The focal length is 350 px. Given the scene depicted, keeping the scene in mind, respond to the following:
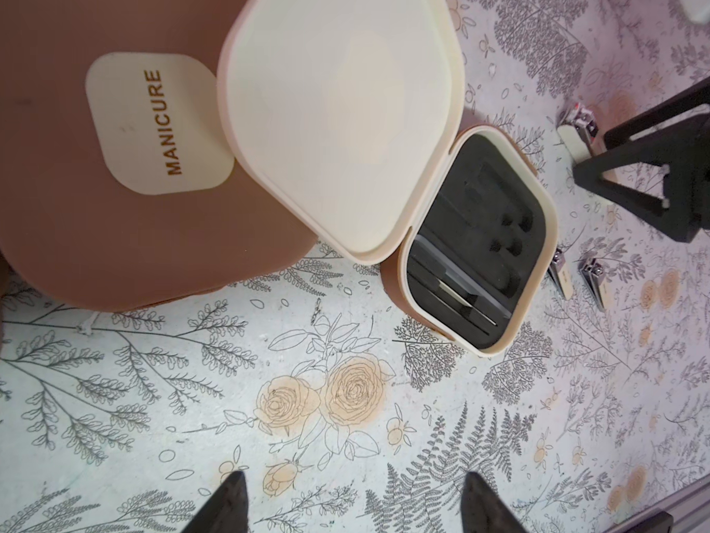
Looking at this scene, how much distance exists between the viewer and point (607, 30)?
24.9 centimetres

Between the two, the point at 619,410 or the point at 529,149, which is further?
the point at 619,410

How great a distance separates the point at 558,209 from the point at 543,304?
2.55 inches

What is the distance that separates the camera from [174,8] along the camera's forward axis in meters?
0.11

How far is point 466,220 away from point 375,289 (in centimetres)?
6.3

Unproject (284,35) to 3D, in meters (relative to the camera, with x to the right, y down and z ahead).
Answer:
(-0.022, -0.068, 0.114)

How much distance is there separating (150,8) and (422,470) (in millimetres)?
247

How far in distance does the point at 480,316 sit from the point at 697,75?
314 millimetres

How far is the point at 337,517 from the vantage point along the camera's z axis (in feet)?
0.63

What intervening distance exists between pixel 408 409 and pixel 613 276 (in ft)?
0.71

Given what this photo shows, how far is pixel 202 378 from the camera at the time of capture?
15.5 cm

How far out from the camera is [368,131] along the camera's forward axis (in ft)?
0.47

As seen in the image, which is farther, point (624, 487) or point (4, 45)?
point (624, 487)

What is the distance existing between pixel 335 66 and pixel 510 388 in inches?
8.87

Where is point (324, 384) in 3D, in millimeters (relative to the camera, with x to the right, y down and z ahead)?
(-16, 59, 181)

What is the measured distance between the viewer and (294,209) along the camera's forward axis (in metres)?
0.12

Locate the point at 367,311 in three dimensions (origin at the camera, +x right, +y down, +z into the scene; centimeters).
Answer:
(0.7, 2.3, 18.7)

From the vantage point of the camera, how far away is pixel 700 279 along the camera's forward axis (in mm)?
371

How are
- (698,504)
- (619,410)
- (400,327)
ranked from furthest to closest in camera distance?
(698,504) → (619,410) → (400,327)

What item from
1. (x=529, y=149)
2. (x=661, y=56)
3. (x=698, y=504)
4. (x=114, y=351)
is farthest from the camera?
(x=698, y=504)

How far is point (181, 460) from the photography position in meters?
0.15

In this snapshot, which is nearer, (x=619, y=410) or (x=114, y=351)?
(x=114, y=351)

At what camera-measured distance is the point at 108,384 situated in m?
0.14
